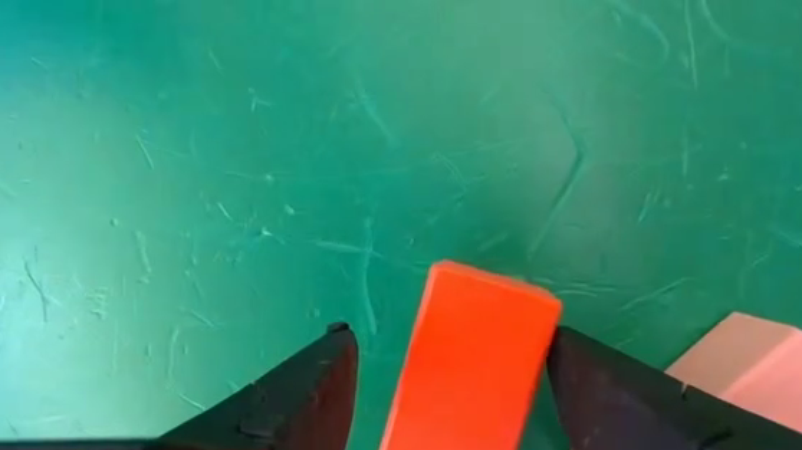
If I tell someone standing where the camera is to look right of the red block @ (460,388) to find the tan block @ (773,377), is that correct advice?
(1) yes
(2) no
1

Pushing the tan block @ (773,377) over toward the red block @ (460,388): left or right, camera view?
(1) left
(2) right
1

